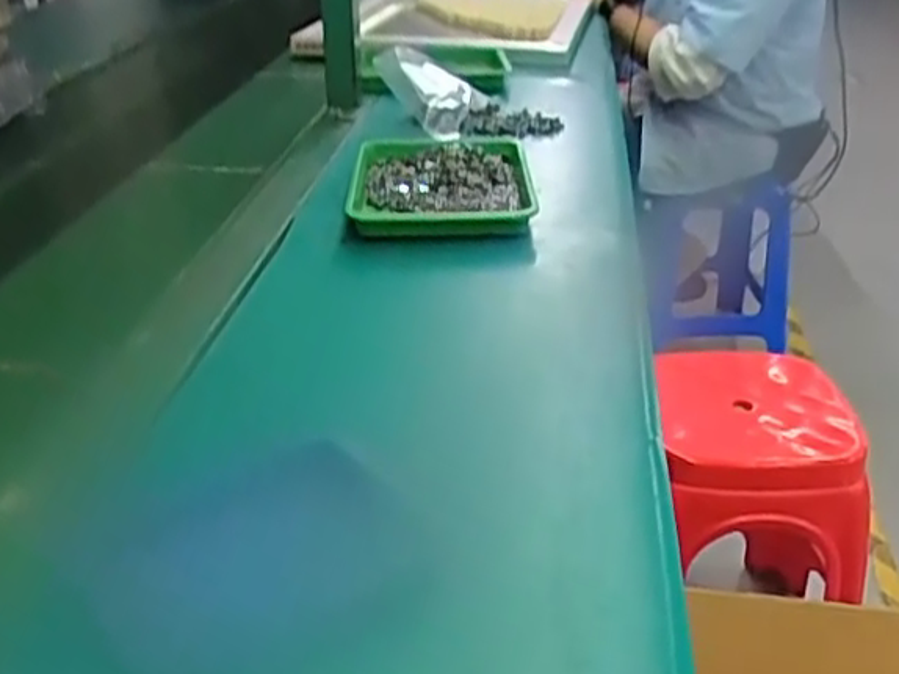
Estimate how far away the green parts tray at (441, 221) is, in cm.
91.1
